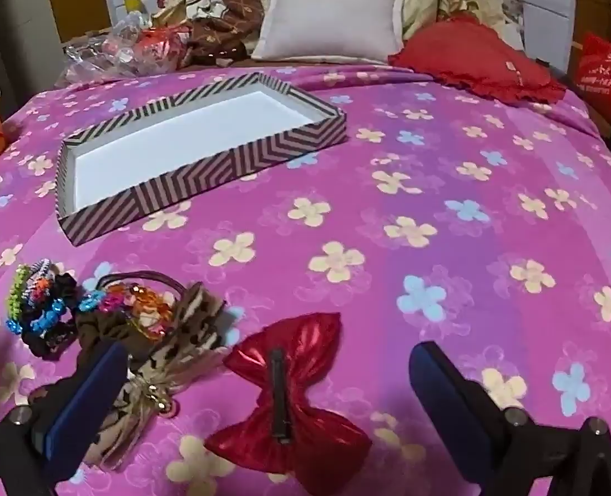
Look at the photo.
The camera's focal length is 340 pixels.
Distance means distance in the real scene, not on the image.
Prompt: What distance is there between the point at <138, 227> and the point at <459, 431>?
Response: About 30.3 centimetres, straight-line.

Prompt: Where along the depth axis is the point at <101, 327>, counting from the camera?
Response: The point at <101, 327> sits about 18.5 centimetres away.

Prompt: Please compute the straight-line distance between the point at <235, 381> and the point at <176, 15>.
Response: It's about 114.1 centimetres.

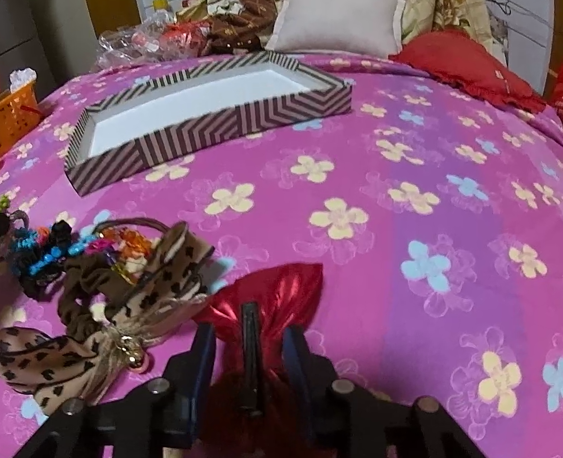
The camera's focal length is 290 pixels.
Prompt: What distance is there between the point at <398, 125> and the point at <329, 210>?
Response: About 18.7 centimetres, straight-line.

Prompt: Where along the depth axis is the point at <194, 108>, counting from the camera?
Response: The point at <194, 108> sits about 35.7 centimetres away.

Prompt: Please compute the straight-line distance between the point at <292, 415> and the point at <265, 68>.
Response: It's about 51.2 centimetres.

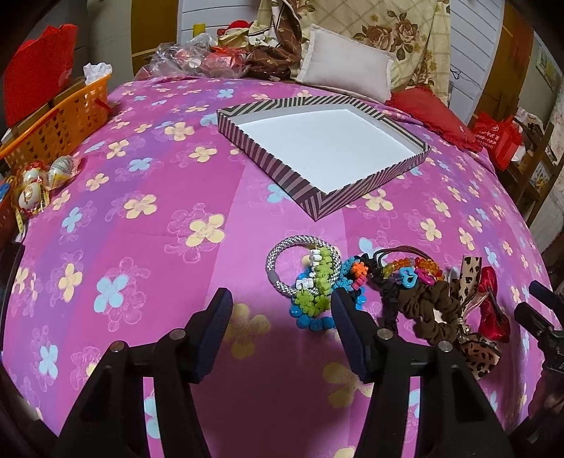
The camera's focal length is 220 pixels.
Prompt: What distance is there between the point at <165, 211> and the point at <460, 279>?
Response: About 31.0 centimetres, straight-line.

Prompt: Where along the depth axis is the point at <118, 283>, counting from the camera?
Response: The point at <118, 283> sits about 14.4 centimetres away.

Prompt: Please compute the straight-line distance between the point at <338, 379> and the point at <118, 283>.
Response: It's about 19.2 centimetres.

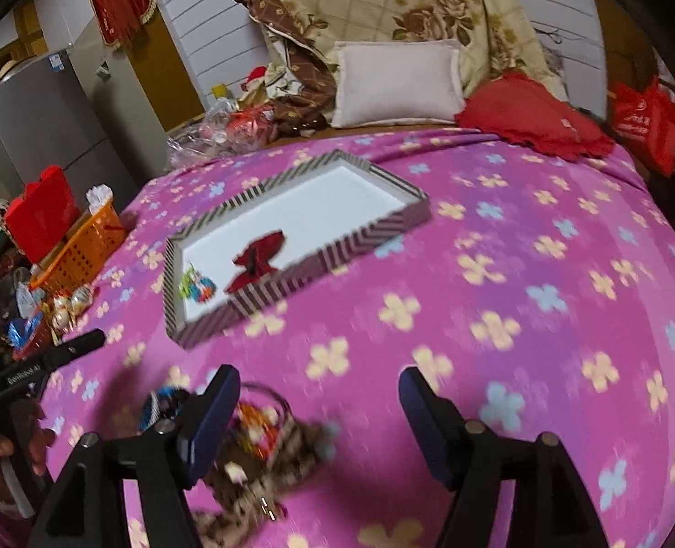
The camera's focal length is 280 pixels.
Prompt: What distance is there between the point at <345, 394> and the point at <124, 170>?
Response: About 164.3 centimetres, straight-line.

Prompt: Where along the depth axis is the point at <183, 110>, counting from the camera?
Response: The point at <183, 110> sits about 108.3 centimetres away.

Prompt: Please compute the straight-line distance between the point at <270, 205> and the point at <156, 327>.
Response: It's about 25.9 centimetres.

